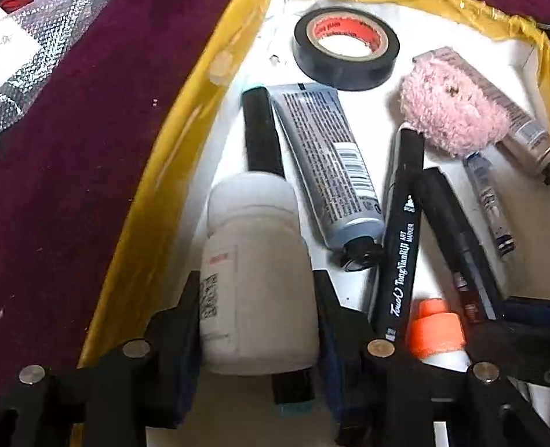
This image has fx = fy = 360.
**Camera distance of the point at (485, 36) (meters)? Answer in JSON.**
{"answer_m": 0.175}

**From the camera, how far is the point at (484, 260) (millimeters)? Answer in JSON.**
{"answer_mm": 117}

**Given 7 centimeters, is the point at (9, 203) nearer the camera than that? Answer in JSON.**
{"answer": false}

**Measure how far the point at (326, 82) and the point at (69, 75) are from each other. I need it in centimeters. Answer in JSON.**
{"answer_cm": 16.4}

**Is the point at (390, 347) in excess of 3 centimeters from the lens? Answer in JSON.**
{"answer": true}

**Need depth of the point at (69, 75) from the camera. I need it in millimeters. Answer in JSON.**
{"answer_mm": 191}

